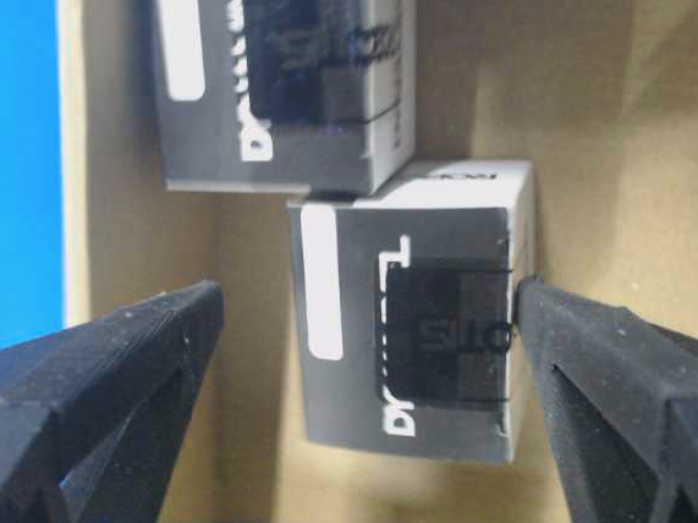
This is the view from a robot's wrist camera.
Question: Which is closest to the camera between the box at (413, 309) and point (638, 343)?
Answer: point (638, 343)

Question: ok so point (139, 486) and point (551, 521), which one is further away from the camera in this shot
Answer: I think point (551, 521).

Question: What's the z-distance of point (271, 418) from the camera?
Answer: I'd estimate 248 millimeters.

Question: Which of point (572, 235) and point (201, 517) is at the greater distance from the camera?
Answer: Point (201, 517) lies farther out.

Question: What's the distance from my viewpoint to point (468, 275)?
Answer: Looks like 162 millimeters.

